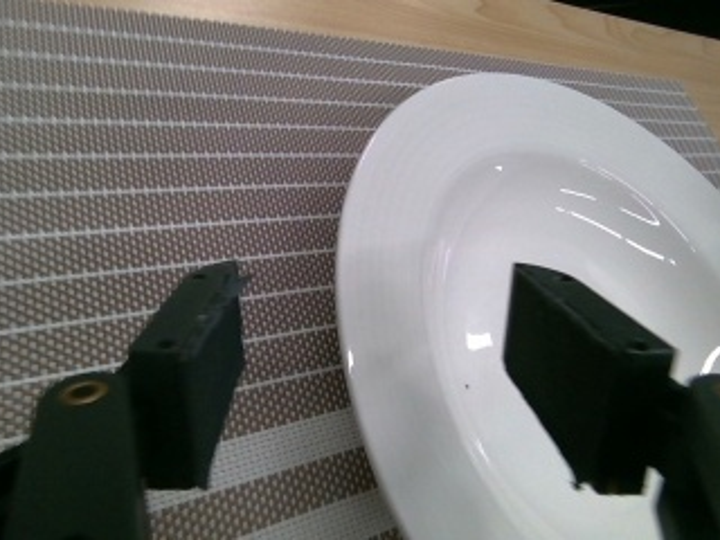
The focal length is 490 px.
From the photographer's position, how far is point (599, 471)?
0.07 m

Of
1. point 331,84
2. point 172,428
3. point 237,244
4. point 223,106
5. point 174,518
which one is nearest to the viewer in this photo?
point 172,428

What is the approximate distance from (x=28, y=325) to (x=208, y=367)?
0.238 ft

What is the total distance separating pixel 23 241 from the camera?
12.4cm

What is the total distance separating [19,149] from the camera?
0.437 ft

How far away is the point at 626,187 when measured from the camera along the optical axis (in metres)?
0.20

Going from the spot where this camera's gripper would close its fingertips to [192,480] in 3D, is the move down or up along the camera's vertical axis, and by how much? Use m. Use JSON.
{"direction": "down", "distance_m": 0.023}

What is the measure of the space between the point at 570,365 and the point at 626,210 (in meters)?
0.15

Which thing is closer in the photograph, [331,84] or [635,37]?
[331,84]

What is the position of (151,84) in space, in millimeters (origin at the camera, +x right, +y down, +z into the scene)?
(-71, -63, 162)

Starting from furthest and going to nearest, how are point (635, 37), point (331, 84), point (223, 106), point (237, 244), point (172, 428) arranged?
point (635, 37) > point (331, 84) > point (223, 106) > point (237, 244) > point (172, 428)

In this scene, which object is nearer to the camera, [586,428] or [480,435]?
[586,428]

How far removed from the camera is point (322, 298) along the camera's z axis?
15.6 centimetres

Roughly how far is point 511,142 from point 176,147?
0.12 metres

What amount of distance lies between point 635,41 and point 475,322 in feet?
0.96

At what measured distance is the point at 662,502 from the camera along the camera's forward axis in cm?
7.0

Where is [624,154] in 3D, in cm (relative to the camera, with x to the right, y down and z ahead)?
(10.7, -4.7, 20.4)

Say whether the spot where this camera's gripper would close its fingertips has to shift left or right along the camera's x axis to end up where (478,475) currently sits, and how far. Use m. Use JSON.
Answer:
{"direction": "right", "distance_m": 0.025}

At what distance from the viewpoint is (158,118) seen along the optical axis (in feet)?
0.52

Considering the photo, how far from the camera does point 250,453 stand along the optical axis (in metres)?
0.13

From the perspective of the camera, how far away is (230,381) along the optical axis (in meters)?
0.09

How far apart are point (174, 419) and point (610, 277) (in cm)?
19.1

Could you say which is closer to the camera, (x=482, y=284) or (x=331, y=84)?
(x=482, y=284)

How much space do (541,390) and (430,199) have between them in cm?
7.3

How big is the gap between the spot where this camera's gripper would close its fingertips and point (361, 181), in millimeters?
37

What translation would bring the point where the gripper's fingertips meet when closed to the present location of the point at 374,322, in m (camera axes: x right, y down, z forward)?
(0.000, 0.005, 0.004)

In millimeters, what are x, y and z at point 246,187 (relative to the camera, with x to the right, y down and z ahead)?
(-38, -27, 161)
